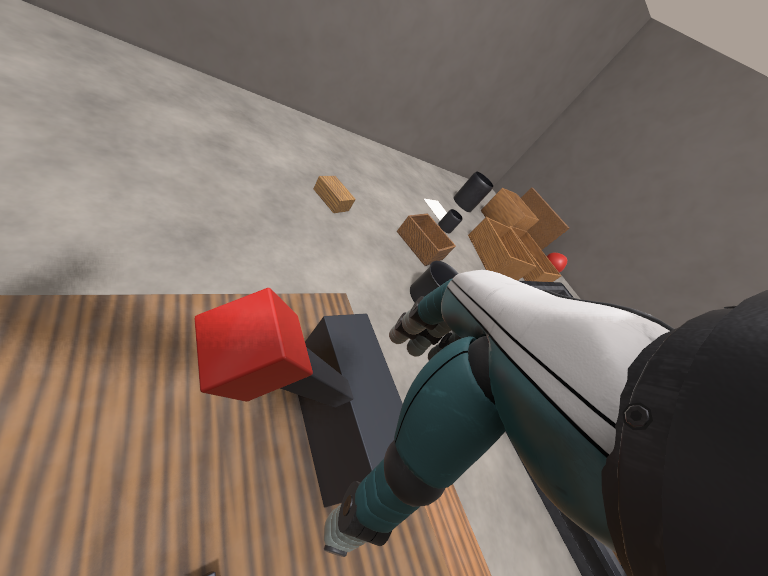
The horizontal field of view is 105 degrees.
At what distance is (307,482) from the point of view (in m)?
0.49

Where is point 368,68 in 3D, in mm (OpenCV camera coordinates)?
(-158, -2237, 2994)

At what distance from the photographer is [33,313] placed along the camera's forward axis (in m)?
0.44

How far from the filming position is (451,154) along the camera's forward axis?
4.37 meters

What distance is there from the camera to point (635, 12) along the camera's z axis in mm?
3566

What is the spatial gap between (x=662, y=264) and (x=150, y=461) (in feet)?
16.25

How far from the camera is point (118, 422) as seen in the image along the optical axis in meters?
0.42

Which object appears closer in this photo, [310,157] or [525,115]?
[310,157]

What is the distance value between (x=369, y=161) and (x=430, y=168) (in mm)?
1314

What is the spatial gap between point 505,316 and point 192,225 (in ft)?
6.11

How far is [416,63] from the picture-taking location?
3.12 metres

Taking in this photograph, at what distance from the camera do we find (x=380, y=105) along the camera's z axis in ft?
11.02

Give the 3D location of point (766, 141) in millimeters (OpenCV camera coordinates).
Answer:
(3912, -1498, 3005)

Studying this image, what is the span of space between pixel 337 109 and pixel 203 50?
126.1cm

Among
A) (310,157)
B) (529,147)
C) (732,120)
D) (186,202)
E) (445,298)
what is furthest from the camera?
(529,147)

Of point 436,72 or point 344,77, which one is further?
point 436,72

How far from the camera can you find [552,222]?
422.5 cm

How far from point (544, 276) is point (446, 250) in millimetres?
1639

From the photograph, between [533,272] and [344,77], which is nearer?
[344,77]

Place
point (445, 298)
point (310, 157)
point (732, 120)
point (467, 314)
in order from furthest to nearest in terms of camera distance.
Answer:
point (732, 120), point (310, 157), point (445, 298), point (467, 314)

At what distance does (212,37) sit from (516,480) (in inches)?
152.51

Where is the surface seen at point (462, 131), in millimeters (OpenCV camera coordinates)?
(1093, -2179, 4090)

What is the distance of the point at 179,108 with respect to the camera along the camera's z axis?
209.5cm
